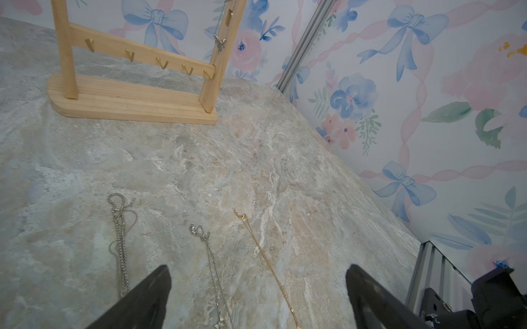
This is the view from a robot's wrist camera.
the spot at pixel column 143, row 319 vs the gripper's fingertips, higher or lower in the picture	Lower
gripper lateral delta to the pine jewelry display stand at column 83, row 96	Left 25.6 centimetres
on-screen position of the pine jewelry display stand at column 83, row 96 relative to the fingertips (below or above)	Above
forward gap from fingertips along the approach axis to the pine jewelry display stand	21.9 centimetres
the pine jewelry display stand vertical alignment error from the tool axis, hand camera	Up 5.4 centimetres
